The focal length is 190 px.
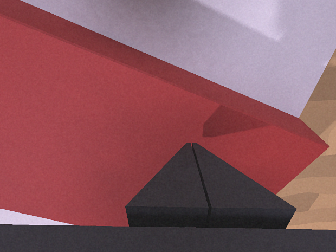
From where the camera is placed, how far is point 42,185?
13.3 centimetres

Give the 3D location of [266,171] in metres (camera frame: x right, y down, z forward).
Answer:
(0.062, 0.028, 0.122)

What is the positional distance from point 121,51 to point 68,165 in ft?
0.258

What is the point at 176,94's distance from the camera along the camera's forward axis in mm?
94

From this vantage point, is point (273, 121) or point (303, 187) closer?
point (273, 121)

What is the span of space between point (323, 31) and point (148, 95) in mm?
105

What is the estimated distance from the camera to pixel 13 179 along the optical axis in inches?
5.11

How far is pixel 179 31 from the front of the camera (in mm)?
109

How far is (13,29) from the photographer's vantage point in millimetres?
80

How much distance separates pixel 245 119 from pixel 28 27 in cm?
10.7

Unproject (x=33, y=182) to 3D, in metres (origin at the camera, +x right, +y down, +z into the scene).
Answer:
(-0.091, 0.039, 0.132)

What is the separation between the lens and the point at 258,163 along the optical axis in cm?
11.9

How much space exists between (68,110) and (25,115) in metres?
0.024

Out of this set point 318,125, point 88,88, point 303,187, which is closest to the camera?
point 88,88

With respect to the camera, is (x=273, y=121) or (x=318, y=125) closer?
(x=273, y=121)

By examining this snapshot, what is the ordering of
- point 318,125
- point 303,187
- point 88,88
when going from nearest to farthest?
point 88,88
point 318,125
point 303,187

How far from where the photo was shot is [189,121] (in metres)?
0.103

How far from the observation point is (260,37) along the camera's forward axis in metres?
0.110

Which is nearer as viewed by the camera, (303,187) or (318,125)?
(318,125)

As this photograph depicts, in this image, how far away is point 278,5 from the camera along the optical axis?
101 mm

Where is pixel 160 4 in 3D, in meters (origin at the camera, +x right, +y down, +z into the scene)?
(-0.004, -0.065, 0.102)

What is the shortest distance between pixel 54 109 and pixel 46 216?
104 mm

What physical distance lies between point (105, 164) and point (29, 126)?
1.82 inches
